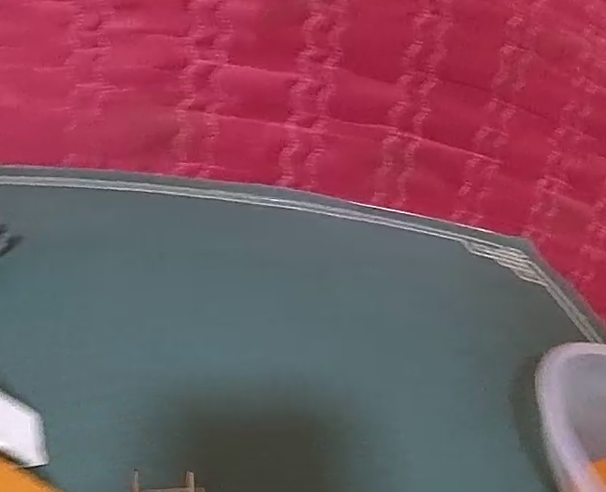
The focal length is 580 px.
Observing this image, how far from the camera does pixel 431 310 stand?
1.329 feet

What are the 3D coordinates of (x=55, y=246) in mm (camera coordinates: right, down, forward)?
(-158, -4, 350)

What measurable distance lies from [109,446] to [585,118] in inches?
23.89

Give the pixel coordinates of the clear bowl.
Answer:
[565,405]

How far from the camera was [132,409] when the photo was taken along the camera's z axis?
0.782 ft

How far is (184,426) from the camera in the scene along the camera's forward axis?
0.239 m

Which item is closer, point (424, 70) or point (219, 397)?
point (219, 397)

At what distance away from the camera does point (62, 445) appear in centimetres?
20.8

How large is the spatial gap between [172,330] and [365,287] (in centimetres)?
15.7

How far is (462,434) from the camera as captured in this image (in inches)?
11.40

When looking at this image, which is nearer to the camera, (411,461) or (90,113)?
(411,461)

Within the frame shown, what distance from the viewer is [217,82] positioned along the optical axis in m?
0.497

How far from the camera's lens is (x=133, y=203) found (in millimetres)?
437

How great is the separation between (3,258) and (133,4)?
253mm

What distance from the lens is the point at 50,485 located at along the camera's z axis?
0.188 metres

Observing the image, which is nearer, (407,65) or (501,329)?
(501,329)

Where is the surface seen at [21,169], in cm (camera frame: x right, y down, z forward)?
(-23.5, -7.6, 45.7)

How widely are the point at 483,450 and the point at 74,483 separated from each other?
207 mm
